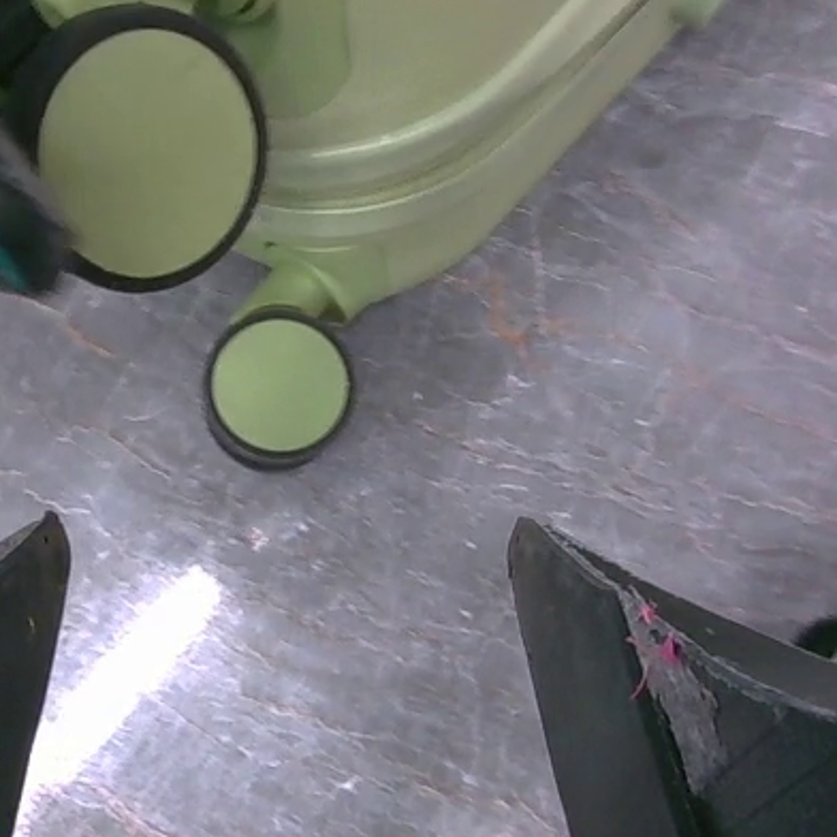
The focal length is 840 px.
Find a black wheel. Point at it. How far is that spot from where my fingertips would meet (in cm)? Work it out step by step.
Where the fingertips would meet: pixel (288, 544), depth ≈ 14.9 cm
Black wheel: pixel (135, 109), depth ≈ 14.9 cm
Ahead = object depth − fingertip depth = 14.9 − 14.9 = 0.0 cm
Right of the fingertips ≈ -2.7 cm
Down from the fingertips ≈ -7.8 cm
Total distance = √(ahead² + right² + down²) = √(0.0² + (-2.7)² + (-7.8)²) = 8.3 cm
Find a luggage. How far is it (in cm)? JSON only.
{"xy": [423, 56], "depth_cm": 20.6}
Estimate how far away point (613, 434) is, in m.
0.32
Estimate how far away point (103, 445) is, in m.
0.35
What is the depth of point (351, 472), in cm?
33.2
